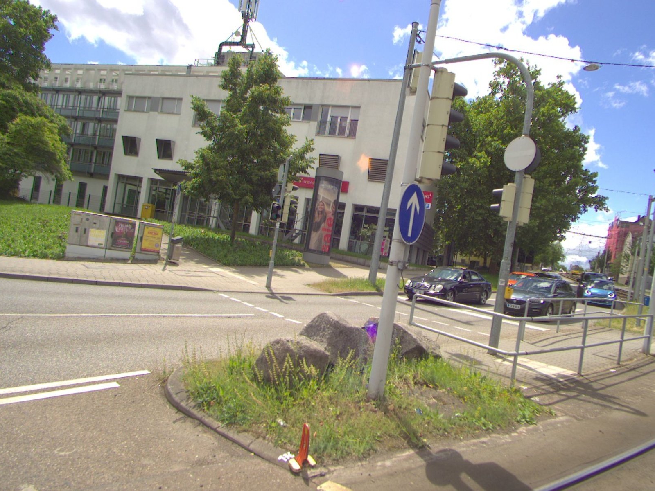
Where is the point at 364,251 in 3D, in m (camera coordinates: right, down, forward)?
(2.66, 0.38, 28.51)

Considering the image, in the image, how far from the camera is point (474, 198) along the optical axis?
34290 millimetres

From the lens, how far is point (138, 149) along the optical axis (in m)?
36.1

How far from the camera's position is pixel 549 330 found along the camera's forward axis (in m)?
10.3

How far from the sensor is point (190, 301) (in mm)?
9586

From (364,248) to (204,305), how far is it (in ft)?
66.3

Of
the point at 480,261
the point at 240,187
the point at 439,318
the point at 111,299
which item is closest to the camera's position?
the point at 111,299

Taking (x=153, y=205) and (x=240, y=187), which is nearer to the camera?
(x=240, y=187)

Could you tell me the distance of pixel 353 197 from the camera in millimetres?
28669

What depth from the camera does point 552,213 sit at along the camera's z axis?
27.4 meters

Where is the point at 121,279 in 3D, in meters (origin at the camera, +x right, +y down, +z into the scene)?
(-5.45, 0.88, 11.07)

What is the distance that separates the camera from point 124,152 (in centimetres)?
3685

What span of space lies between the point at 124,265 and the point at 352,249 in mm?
19031

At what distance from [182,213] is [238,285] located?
23866 millimetres

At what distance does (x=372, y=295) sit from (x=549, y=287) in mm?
6683

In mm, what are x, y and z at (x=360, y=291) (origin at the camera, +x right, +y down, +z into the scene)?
(1251, 1662, 15106)

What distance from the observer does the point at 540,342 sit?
8566 mm

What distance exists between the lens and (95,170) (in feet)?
158

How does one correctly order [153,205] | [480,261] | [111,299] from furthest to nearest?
[480,261] > [153,205] > [111,299]

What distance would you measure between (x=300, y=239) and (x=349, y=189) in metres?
5.18

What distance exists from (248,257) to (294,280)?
356cm

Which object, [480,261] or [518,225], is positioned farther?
[480,261]

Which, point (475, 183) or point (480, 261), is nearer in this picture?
point (475, 183)
